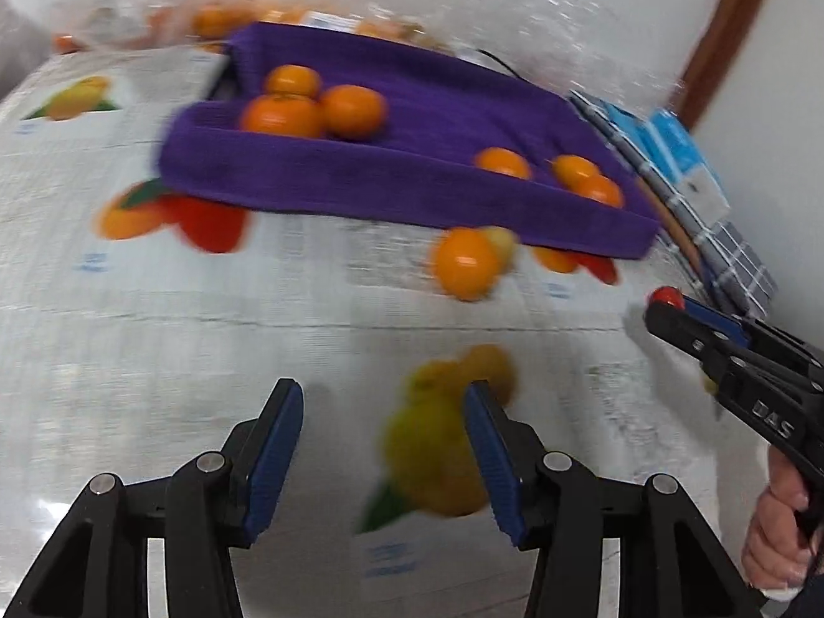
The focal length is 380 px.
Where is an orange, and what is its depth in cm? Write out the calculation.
Position in the image: (464, 258)
Endpoints: (441, 239), (490, 289)
Size in the image = sqrt((490 - 441)^2 + (289 - 239)^2) = 70 px
True size ≈ 3.2 cm
Distance = focal length * true size / size in the image = 380 * 3.2 / 70 = 17.4 cm
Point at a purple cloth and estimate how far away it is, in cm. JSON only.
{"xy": [450, 109], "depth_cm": 30.6}
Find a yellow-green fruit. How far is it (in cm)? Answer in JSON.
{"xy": [429, 458], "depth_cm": 12.8}
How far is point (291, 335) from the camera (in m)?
0.146
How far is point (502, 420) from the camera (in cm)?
9.2
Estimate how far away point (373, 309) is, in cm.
16.5
